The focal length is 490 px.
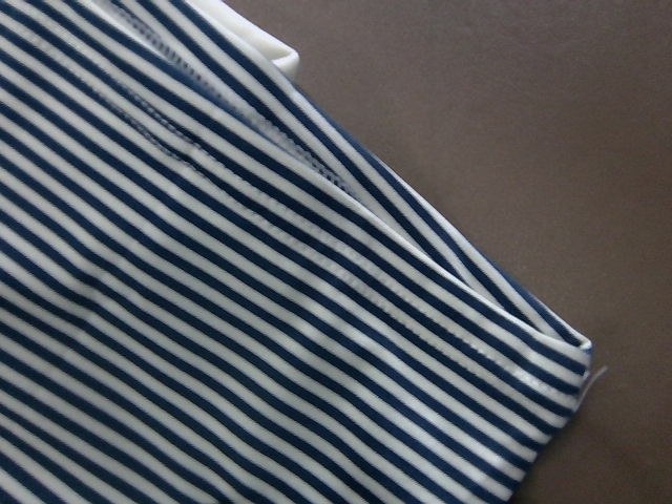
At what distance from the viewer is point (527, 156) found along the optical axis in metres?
0.153

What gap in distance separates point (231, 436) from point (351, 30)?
0.424 feet

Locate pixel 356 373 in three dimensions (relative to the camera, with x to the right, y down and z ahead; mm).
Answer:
(5, 35, 140)

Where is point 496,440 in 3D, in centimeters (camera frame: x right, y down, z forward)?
(4.5, 5.4, 13.7)

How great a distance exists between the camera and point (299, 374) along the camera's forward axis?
139 millimetres

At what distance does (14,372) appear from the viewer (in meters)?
0.137

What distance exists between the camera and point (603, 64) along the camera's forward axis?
158 millimetres

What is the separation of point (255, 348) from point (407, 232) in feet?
0.184

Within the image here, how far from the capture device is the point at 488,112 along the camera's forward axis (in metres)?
0.155

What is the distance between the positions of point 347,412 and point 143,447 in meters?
0.058

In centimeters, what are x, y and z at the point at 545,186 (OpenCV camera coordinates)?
(6.5, -2.0, 15.3)

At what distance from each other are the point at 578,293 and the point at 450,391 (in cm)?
5.0

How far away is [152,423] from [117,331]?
1.11 inches

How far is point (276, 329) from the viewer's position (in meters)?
0.141

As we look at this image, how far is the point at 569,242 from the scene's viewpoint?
15.1 cm

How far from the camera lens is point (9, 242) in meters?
0.138

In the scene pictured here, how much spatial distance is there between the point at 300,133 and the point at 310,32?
1.47 inches

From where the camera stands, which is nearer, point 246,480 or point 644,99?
point 246,480

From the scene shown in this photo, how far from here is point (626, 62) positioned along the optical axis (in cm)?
15.8
